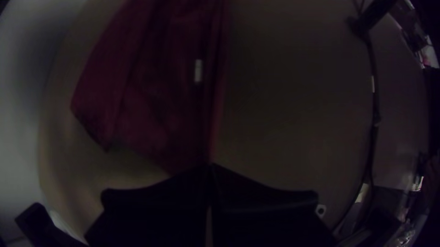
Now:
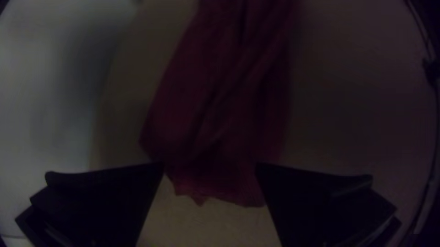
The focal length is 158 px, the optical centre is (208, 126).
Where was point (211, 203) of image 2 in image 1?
[119, 147]
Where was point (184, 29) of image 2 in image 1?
[115, 12]
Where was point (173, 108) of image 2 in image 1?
[95, 71]
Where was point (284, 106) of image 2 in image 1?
[172, 52]
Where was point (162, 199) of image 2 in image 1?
[86, 155]
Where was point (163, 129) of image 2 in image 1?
[87, 89]
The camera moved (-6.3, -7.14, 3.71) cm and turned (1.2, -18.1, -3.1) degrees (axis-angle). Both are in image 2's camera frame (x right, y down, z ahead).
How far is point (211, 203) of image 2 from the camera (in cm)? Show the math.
In image 1: (119, 147)
Lens distortion: too large to triangulate
Estimated depth ≈ 18.7 cm
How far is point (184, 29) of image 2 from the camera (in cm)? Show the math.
In image 1: (115, 12)
Lens distortion: too large to triangulate
Estimated depth ≈ 24.4 cm
